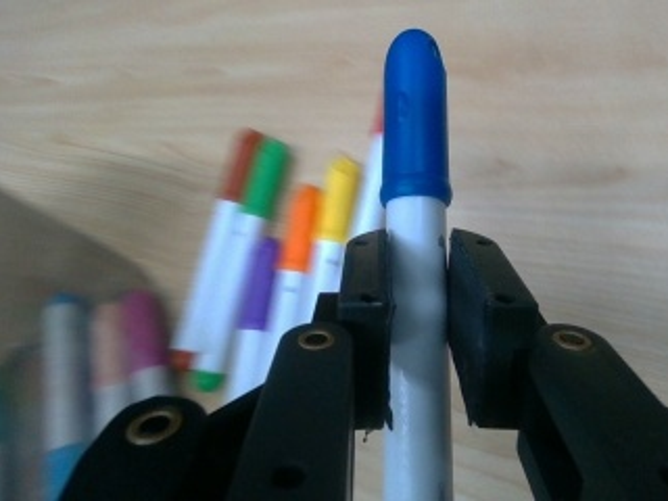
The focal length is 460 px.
Q: What distance is the point at (78,243) from the camera at?
A: 28.1 centimetres
Q: Let me know the depth of the point at (460,136).
A: 22.3 centimetres
Q: Depth reading at the point at (222,203)?
A: 25.1 centimetres
Q: Estimate depth: the point at (656,326).
A: 16.0 centimetres
Q: How far into the scene is the point at (641,218), counting from the camera?
A: 17.5 centimetres
Q: distance camera the point at (610,378)
A: 6.1 centimetres
